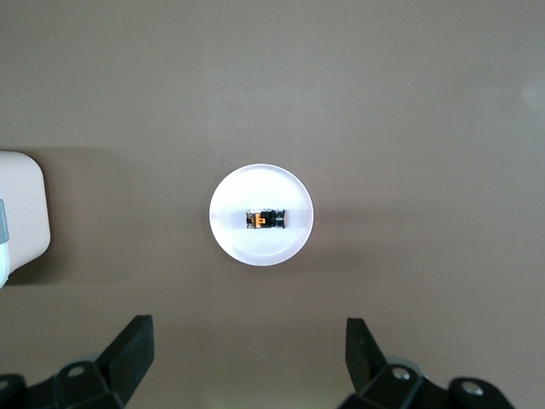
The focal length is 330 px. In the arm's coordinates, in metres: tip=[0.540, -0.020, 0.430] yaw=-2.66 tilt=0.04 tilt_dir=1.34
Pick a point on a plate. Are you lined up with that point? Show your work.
Plate: pixel (256, 187)
Going straight down, the gripper lands at: (273, 202)
Gap right in the picture ≈ -0.029 m
Gap up in the picture ≈ 0.029 m
Picture right, in the arm's axes = (cos(yaw), sin(yaw)) = (cos(-2.66), sin(-2.66)) = (-0.886, -0.463)
Picture up, in the arm's axes = (-sin(yaw), cos(yaw)) = (0.463, -0.886)
Move = gap right × picture right + gap up × picture up = -0.029 × (-0.886, -0.463) + 0.029 × (0.463, -0.886) = (0.039, -0.012) m
New position = tip + move = (0.540, -0.020) + (0.039, -0.012) = (0.579, -0.032) m
Length of the move = √(0.039² + (-0.012)²) = 0.041 m
Lined up (within 0.02 m)? 0.041 ≥ 0.02, so no
